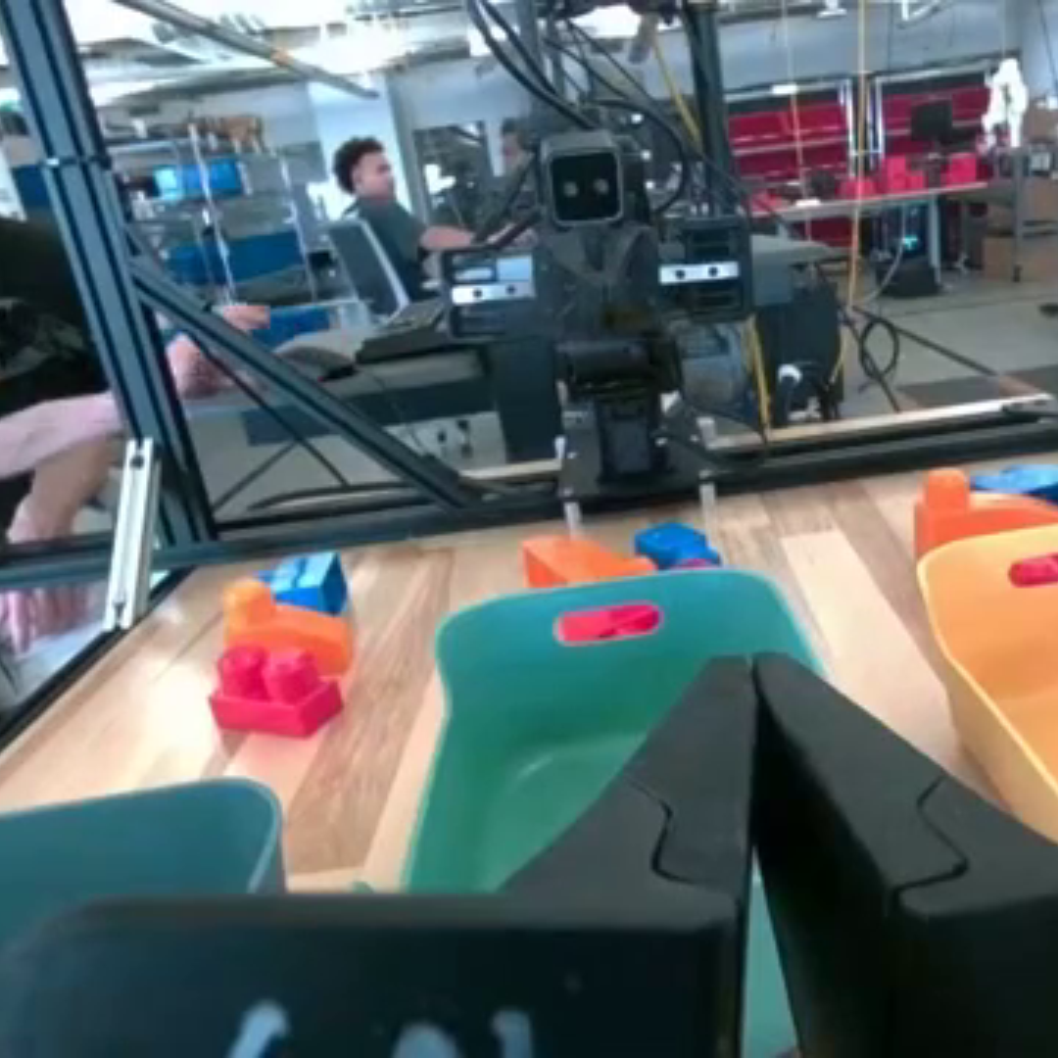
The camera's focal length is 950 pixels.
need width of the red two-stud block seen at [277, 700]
Best guess: 0.044 meters.
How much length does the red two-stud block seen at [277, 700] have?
Around 0.067 meters long.
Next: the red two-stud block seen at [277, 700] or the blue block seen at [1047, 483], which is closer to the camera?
The red two-stud block, I think.
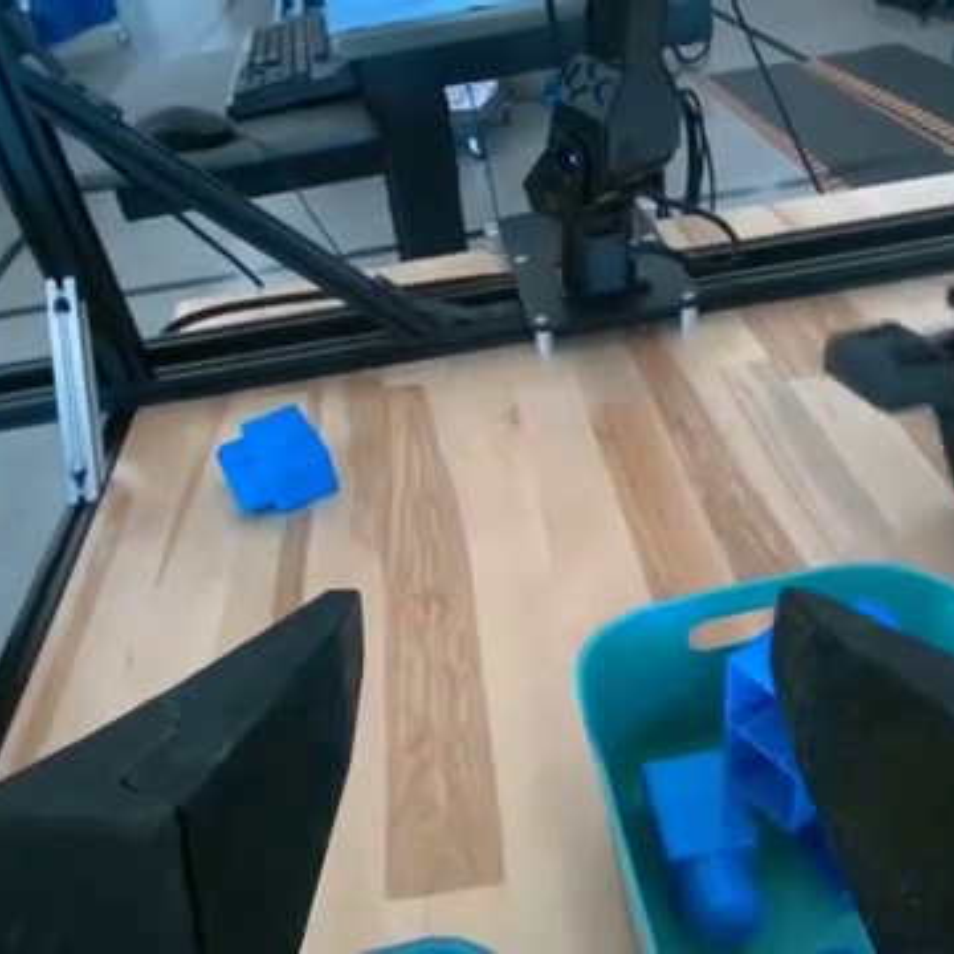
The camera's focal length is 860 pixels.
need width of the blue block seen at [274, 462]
Best guess: 0.062 meters.
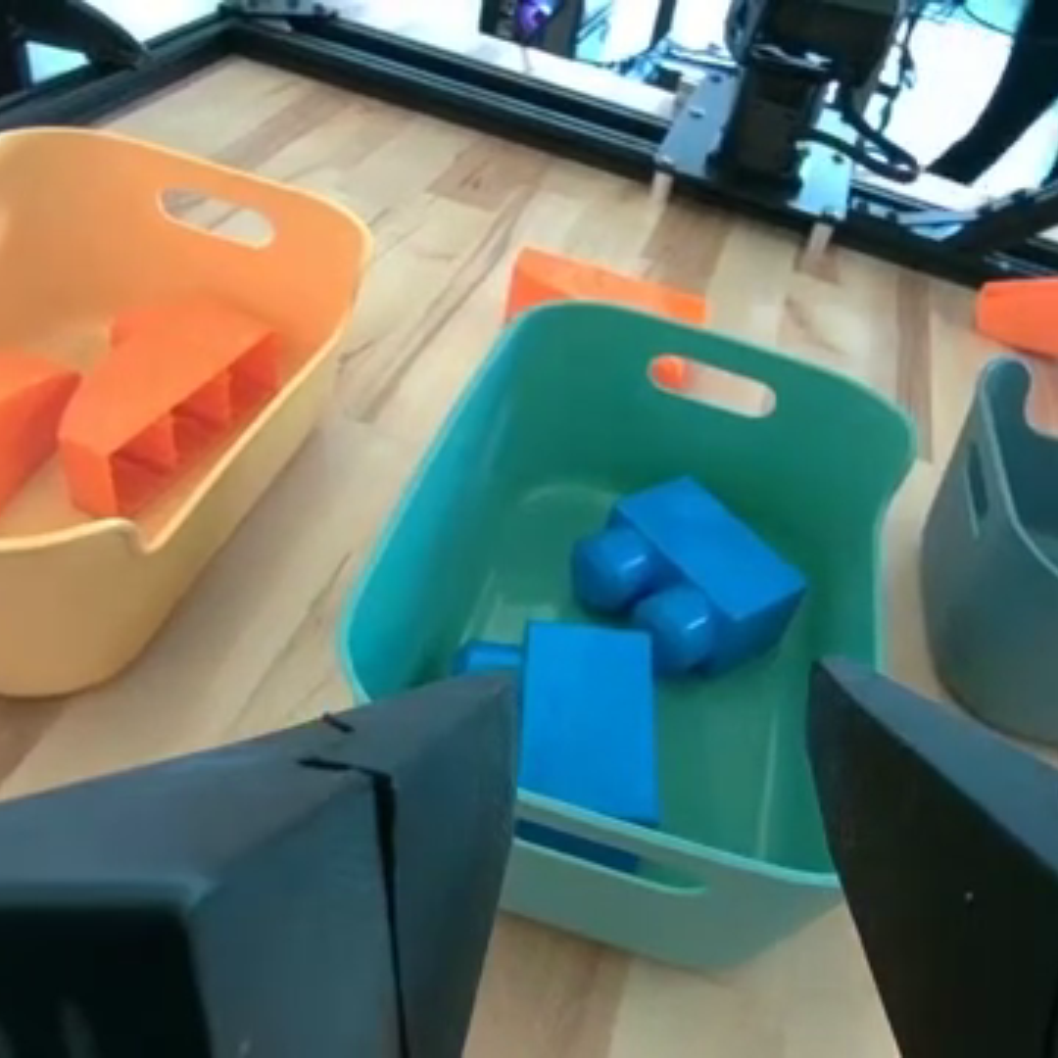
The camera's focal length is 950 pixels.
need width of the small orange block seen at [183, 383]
Best guess: 0.048 meters.
